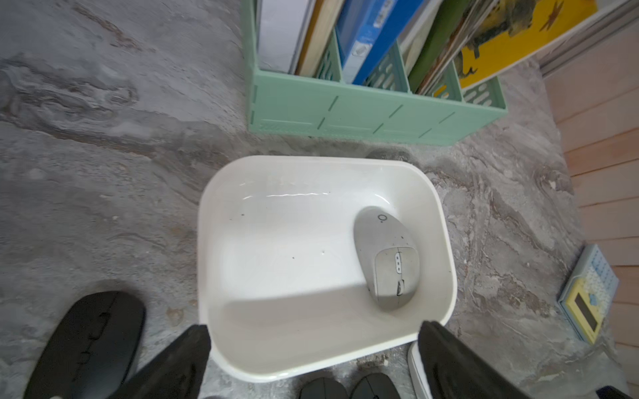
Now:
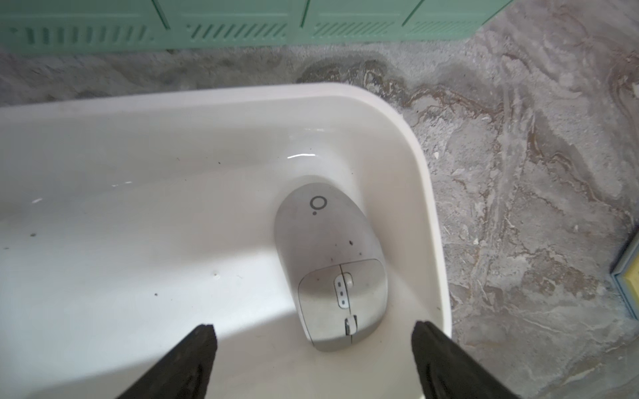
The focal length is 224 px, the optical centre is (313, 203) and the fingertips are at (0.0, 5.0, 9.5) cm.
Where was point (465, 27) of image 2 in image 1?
[449, 141]
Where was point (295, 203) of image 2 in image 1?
[369, 216]
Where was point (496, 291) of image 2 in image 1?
[481, 297]
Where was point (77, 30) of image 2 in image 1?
[282, 126]
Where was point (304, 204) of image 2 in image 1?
[374, 217]
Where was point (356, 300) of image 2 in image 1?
[405, 269]
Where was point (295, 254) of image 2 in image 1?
[372, 240]
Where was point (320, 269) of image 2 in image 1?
[387, 248]
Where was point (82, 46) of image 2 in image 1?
[277, 131]
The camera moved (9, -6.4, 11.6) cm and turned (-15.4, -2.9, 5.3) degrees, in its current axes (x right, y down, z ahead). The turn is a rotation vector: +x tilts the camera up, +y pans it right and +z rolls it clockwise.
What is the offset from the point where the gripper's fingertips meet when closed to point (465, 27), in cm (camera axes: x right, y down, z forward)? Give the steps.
In image 1: (449, 141)
Lens distortion: small, but non-square pixels can throw off triangulation
Estimated depth ≈ 18.1 cm
Right of the camera ≈ 12.3 cm
Down from the camera ≈ -13.4 cm
From the fingertips = (right, down, depth) − fingertips = (12.3, -13.4, 18.1) − (0.0, 5.0, 9.5) = (12.3, -18.4, 8.6) cm
Between the fingers? no
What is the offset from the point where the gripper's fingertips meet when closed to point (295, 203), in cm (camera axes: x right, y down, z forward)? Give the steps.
In image 1: (369, 216)
Lens distortion: small
Corrected for the turn = (369, 216) rotated by (15.4, 2.9, -5.3) degrees = (381, 149)
Parallax in x = 381 − 295 = 86 px
Pixels from centre = 381 − 313 = 68 px
Depth = (focal length × move right − pixels from centre × move ahead) ÷ parallax = (224 × 9 − 68 × 11.6) ÷ 86 = (2016 − 788.8) ÷ 86 = 1227.2 ÷ 86 = 14.3 cm
Right of the camera = (x − centre x) × depth ÷ focal length = (295 − 313) × 14.3 ÷ 224 = -1.1 cm
Down from the camera = (y − centre y) × depth ÷ focal length = (203 − 203) × 14.3 ÷ 224 = 0.0 cm
From the fingertips = (right, down, depth) − fingertips = (-1.1, 0.0, 14.3) − (0.0, 5.0, 9.5) = (-1.1, -5.0, 4.8) cm
Between the fingers? no
